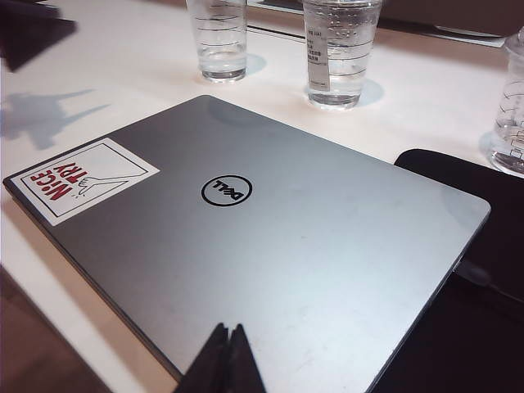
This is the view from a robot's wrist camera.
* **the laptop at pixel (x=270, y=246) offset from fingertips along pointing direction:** 12.6 cm
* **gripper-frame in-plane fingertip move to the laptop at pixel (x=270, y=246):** right: 0.9 cm, then down: 7.2 cm
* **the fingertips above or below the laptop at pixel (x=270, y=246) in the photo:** below
